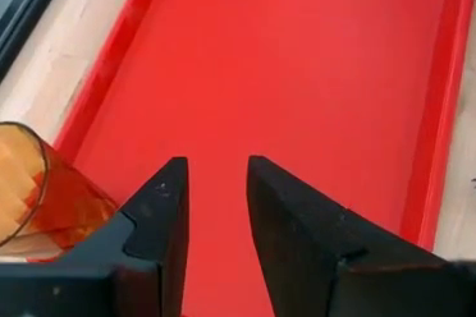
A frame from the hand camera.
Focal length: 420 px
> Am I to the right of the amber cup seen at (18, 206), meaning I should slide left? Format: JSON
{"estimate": true}
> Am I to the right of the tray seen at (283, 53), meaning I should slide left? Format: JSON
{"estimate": false}
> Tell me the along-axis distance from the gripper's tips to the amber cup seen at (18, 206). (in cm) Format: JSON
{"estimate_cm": 18.5}
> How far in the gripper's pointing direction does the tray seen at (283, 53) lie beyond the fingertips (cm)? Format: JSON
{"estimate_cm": 32.9}
